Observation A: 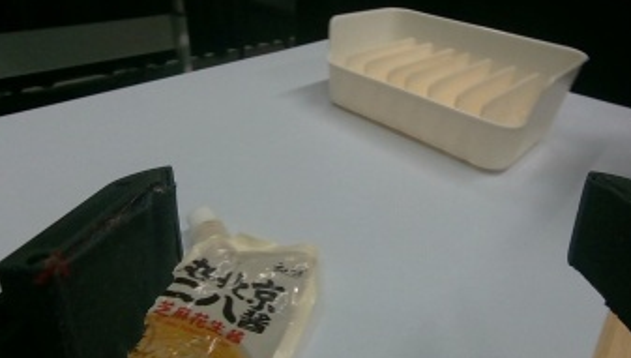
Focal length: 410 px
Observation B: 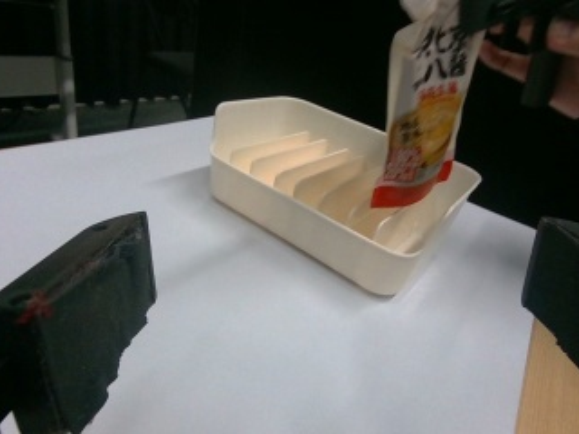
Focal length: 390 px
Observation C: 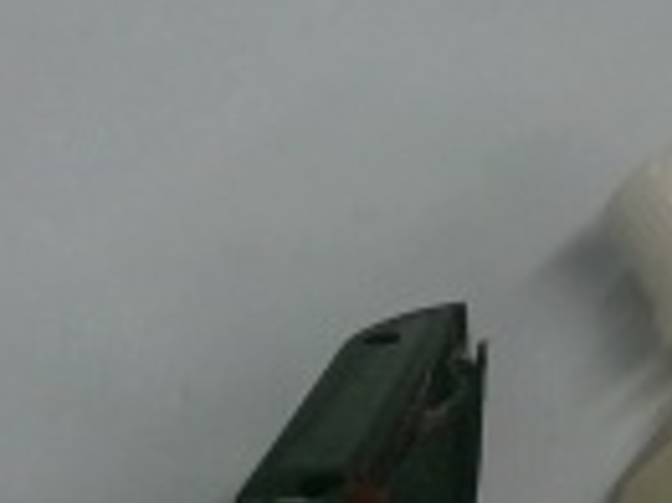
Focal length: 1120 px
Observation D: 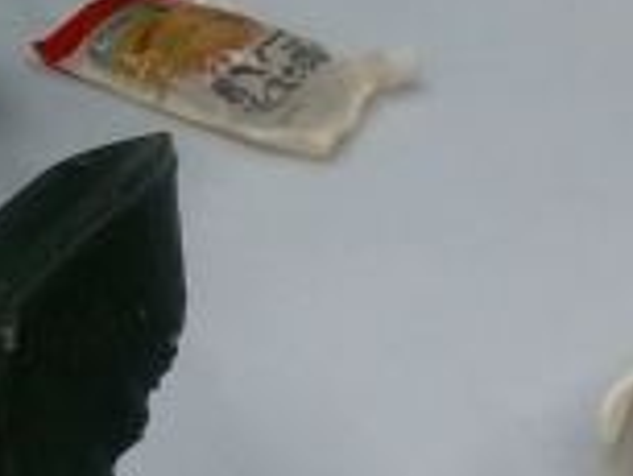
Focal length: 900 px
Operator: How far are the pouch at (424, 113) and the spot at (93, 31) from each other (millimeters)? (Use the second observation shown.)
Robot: 2366mm
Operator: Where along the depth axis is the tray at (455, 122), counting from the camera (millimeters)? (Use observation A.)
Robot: 351mm
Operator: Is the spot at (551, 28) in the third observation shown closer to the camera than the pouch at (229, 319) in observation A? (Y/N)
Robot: Y
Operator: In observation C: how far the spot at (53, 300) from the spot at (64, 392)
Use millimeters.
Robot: 13mm
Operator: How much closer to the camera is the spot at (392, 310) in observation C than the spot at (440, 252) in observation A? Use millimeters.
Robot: 131mm
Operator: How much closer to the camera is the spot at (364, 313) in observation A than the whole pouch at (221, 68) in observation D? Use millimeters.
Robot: 187mm
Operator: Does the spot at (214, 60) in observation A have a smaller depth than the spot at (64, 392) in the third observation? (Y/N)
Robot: N
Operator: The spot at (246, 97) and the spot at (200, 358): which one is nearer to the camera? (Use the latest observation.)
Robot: the spot at (200, 358)
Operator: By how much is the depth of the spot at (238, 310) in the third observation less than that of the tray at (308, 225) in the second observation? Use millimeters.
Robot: 183mm
